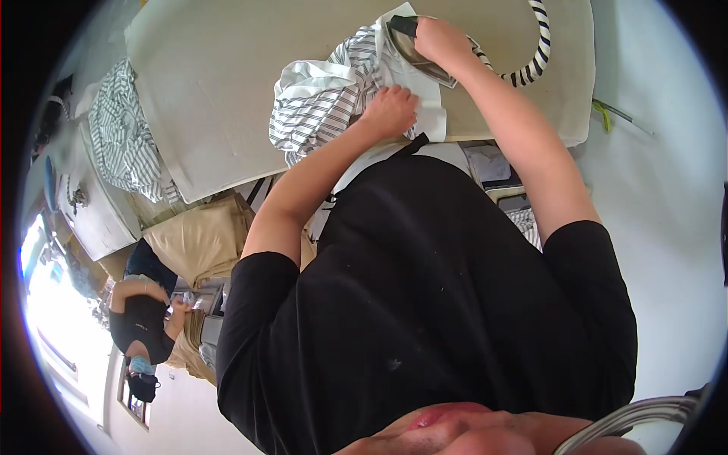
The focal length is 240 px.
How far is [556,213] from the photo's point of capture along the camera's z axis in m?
0.21

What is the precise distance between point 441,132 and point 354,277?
460mm

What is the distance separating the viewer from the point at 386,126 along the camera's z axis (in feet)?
1.39

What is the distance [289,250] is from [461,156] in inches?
18.61

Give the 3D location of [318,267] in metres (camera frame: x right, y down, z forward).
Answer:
(-0.067, 0.036, 0.237)

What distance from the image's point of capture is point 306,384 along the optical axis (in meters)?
0.16

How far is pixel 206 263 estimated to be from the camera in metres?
0.74

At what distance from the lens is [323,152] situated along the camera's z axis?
1.237ft

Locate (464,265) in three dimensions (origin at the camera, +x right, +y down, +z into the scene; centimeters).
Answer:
(7.1, 2.7, 19.4)

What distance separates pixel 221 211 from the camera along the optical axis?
0.71 meters

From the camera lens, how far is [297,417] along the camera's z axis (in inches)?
5.47

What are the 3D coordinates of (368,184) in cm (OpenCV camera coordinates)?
(-2.1, -7.4, 35.2)

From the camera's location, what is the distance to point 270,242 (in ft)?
0.98

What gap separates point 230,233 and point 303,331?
0.74 meters

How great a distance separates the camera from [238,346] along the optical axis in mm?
182
